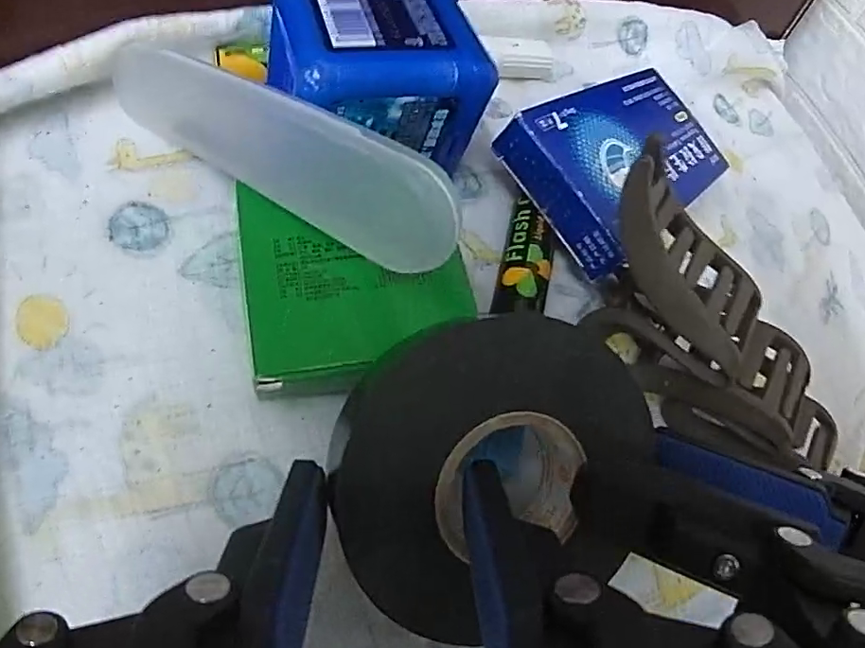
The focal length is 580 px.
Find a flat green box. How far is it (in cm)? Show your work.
Pixel: (338, 321)
Endpoints: (244, 289), (469, 281)
Span in the image = √((469 - 244)² + (289 - 281)²) = 225 px
Physical span ≈ 5.9 cm
Depth = focal length · physical span / span in the image = 580 · 5.9 / 225 = 15.2 cm
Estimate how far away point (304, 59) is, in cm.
13.4
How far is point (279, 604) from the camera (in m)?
0.07
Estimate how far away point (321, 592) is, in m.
0.13
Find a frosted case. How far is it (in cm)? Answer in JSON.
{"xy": [291, 160], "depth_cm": 13.6}
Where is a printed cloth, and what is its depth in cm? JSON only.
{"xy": [101, 377], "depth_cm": 14.0}
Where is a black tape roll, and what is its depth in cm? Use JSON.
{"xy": [499, 396], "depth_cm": 11.4}
